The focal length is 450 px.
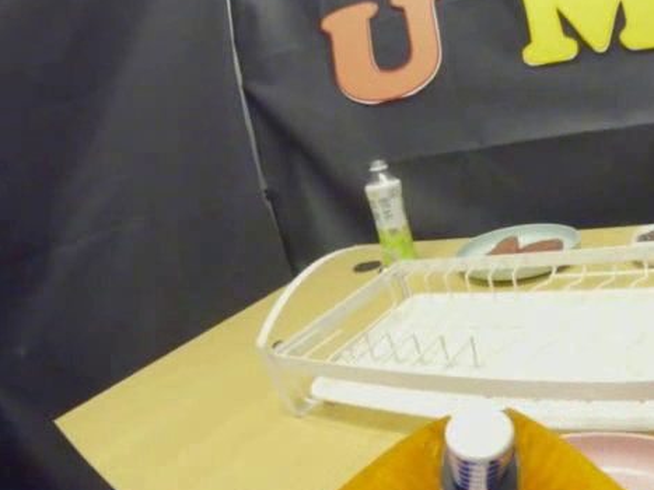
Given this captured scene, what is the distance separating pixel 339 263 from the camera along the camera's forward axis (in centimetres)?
92.5

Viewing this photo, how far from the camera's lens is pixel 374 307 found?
1.973 feet

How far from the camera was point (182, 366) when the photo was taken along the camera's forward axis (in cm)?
60.4

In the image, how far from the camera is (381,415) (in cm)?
36.5

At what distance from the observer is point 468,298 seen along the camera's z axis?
1.737ft

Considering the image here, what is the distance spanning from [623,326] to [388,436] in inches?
9.95

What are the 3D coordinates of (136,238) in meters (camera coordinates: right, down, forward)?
(-0.422, -0.014, 0.914)

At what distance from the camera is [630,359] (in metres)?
0.302

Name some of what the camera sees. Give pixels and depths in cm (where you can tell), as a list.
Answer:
- spoon [479,448]
- white dish rack [539,336]: 39.5 cm
- small green bottle [388,210]: 71.4 cm

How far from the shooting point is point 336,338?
52.2cm

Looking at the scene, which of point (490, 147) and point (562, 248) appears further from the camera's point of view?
point (490, 147)

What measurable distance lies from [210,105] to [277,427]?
0.917 meters

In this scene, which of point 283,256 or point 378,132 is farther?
point 283,256

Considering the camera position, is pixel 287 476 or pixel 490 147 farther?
pixel 490 147

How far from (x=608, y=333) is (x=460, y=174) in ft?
2.031

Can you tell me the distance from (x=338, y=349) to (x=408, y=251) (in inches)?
12.61

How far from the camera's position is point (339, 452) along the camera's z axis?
0.327 meters

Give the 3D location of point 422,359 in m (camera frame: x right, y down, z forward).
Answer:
(0.086, 0.125, 0.411)
